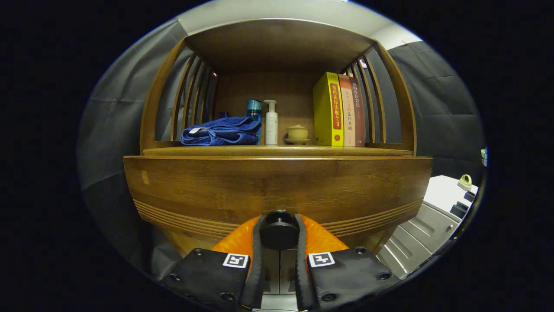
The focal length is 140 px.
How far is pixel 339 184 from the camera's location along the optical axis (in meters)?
0.161

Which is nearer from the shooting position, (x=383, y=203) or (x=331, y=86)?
(x=383, y=203)

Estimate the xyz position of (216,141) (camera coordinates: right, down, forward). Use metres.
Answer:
(-0.134, -0.048, 0.275)

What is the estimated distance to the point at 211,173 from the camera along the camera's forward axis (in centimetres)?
15.7

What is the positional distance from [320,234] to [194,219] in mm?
170

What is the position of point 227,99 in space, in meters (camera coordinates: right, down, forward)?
(-0.220, -0.299, 0.509)

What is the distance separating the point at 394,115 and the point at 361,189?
1217mm

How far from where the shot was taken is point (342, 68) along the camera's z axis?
41.7cm

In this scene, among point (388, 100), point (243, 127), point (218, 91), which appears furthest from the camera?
point (388, 100)

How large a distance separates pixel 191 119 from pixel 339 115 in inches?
17.49

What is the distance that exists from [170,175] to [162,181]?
0.023 meters

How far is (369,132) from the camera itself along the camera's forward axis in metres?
0.356

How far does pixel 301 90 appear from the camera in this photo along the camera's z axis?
1.676 feet

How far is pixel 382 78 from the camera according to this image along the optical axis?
0.811 metres

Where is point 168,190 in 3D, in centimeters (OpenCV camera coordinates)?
(-16.1, 4.8, 15.4)

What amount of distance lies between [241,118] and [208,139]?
0.111m

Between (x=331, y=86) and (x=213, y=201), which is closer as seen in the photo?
(x=213, y=201)

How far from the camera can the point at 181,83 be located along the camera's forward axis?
260 mm

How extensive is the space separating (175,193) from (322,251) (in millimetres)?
194

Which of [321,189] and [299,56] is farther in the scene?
[299,56]

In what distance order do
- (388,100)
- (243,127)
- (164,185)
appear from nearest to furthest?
(164,185)
(243,127)
(388,100)

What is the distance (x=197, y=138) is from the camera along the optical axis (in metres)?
0.280

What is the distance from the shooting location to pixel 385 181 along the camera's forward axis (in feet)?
0.533
